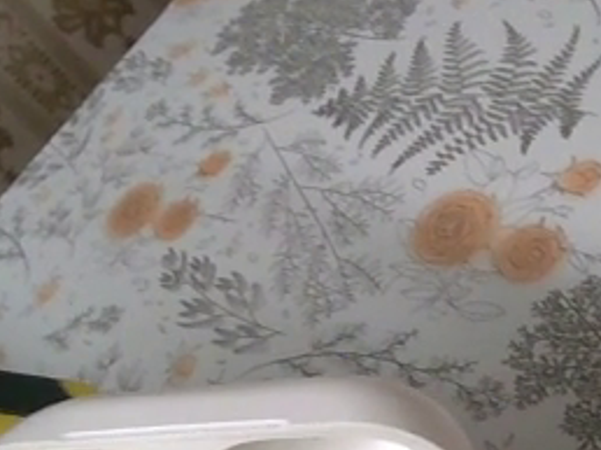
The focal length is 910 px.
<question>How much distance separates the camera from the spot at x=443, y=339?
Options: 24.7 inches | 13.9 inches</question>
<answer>13.9 inches</answer>
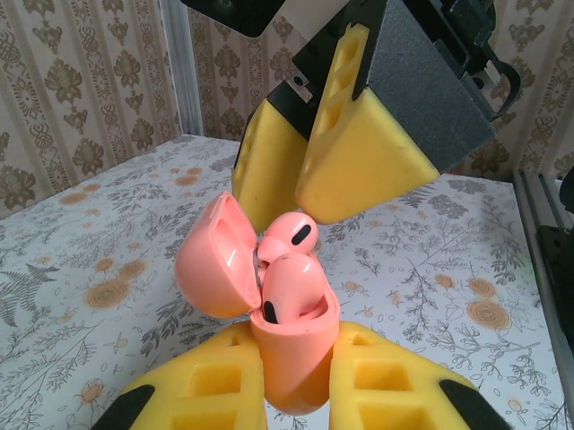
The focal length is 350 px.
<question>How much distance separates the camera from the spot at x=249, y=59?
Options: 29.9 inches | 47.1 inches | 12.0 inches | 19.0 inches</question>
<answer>29.9 inches</answer>
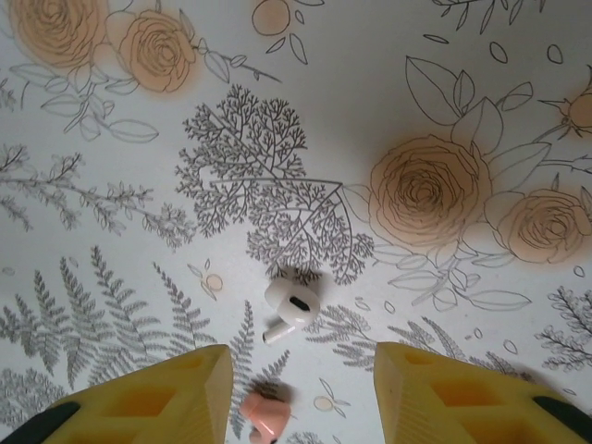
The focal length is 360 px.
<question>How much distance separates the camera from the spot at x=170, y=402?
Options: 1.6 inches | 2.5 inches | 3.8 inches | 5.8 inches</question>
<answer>2.5 inches</answer>
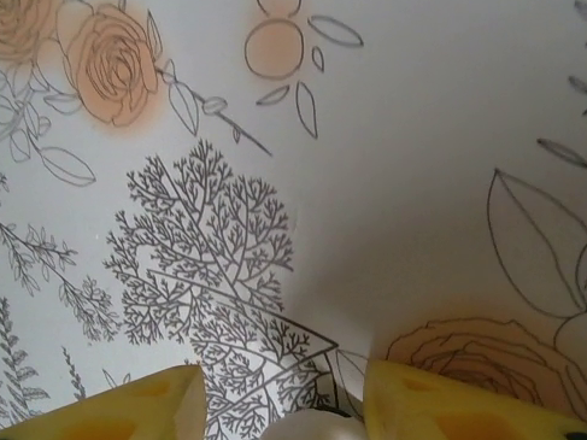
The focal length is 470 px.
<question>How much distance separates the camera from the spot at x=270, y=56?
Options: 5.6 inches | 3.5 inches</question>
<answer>3.5 inches</answer>
